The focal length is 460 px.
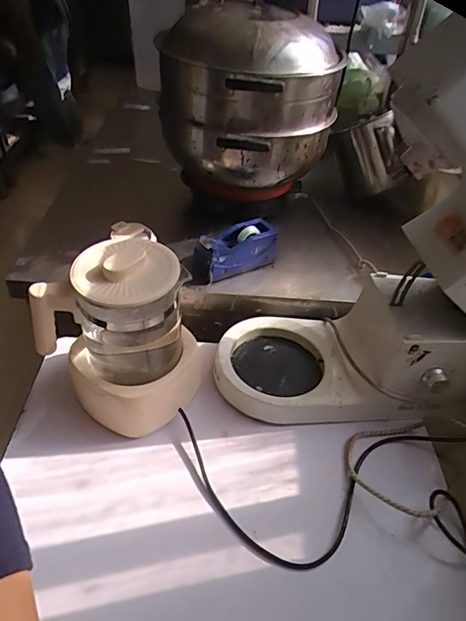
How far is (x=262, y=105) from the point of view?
73.5 cm

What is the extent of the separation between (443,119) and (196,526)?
539 millimetres

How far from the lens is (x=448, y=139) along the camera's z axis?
0.519 metres

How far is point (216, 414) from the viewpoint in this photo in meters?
0.698

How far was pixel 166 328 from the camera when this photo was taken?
57.2 cm

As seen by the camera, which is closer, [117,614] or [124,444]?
[117,614]

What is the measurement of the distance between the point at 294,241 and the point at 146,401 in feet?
1.724

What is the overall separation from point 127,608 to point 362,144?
0.937 meters

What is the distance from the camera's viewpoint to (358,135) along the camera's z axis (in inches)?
38.14

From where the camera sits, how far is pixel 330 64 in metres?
0.790

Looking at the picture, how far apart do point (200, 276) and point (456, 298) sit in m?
0.422

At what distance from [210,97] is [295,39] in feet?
0.557

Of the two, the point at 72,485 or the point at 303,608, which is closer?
the point at 303,608

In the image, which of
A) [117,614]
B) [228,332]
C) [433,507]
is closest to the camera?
[117,614]

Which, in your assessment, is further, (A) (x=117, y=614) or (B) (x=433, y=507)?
(B) (x=433, y=507)

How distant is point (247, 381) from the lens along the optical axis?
711 mm

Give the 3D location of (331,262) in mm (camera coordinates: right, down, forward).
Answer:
(203, -99, 940)

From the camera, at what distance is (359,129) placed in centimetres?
96.2

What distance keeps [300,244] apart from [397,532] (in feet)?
1.897

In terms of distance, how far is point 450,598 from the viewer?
0.528 metres

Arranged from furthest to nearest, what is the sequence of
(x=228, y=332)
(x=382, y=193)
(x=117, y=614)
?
(x=382, y=193) → (x=228, y=332) → (x=117, y=614)

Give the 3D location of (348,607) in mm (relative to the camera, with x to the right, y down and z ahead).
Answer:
(129, 331, 513)

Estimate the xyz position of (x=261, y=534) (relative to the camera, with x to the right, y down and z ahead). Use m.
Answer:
(0.035, 0.273, 0.559)
